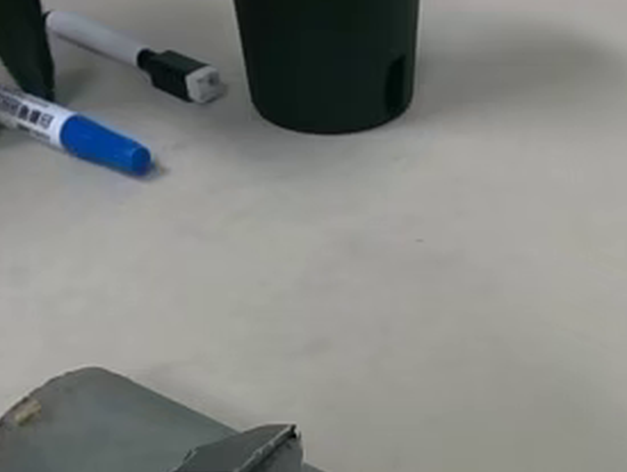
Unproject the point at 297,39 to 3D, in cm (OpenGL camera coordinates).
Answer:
(-0.4, 5.7, -27.7)

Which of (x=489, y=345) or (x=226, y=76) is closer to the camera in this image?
(x=489, y=345)

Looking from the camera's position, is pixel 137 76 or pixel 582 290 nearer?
pixel 582 290

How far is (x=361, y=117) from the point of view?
298 mm

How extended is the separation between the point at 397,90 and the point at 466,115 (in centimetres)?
3.4

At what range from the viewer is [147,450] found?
165mm

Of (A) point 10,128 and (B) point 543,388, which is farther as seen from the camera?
(A) point 10,128

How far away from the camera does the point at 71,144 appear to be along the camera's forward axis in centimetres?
28.9

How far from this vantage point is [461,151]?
11.83 inches

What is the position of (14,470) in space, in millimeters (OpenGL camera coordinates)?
(-53, -42, -160)

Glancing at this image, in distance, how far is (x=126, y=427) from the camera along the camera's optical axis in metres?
0.170

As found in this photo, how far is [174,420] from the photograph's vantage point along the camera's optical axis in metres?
0.172

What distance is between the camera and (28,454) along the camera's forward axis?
16.3 centimetres

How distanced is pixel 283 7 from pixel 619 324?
0.434ft

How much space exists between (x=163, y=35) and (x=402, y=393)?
9.01 inches

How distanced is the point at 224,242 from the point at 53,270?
0.153 ft

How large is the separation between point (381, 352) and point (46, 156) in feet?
0.472

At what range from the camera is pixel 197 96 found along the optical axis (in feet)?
1.032

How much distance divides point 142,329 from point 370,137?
4.54 inches

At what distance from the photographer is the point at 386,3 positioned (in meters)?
0.276

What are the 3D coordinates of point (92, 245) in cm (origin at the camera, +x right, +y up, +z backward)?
(-6.1, -0.3, -26.1)
